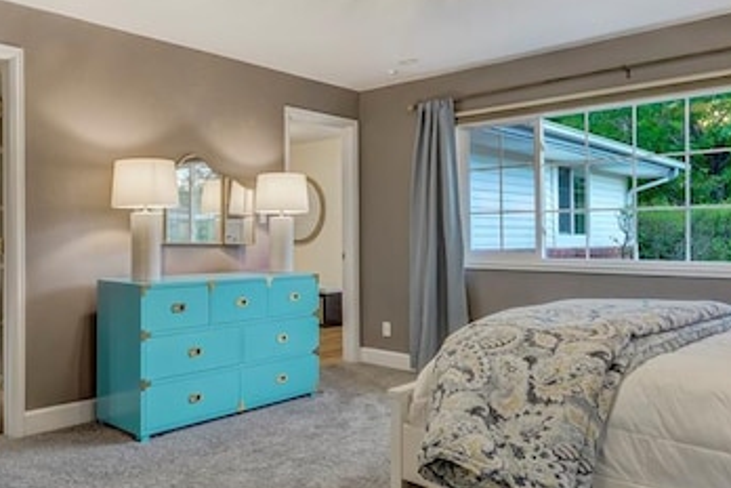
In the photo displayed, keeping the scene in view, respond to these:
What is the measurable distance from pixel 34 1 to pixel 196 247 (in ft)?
5.96

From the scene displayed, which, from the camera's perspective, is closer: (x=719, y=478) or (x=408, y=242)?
(x=719, y=478)

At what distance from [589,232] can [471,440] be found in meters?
2.87

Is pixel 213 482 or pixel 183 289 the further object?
pixel 183 289

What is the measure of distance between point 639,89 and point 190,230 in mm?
3012

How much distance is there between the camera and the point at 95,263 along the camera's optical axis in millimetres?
3441

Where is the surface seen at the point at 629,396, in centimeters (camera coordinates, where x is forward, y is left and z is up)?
(194, -74, -44)

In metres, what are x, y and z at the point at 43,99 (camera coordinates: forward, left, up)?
(3.15, 1.82, 0.81)

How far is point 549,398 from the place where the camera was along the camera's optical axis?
6.41 ft

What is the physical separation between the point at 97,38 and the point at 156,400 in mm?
2158

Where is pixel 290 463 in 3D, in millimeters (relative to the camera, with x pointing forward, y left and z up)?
(2911, 375, -1049)

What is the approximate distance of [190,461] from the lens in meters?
2.85

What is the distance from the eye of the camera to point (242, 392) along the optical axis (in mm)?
3621

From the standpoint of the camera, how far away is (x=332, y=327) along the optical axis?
7.18m

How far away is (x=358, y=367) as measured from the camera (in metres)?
5.13

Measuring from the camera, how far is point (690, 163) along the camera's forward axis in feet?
13.8

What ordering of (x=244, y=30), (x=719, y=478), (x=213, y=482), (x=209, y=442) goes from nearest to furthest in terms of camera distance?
(x=719, y=478) → (x=213, y=482) → (x=209, y=442) → (x=244, y=30)

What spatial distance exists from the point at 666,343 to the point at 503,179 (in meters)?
2.79

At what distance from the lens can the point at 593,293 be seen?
4386mm

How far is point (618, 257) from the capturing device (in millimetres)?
4412

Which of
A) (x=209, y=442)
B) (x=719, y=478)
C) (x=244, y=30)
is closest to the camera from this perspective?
(x=719, y=478)

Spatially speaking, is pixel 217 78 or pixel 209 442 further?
pixel 217 78

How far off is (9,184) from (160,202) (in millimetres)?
827
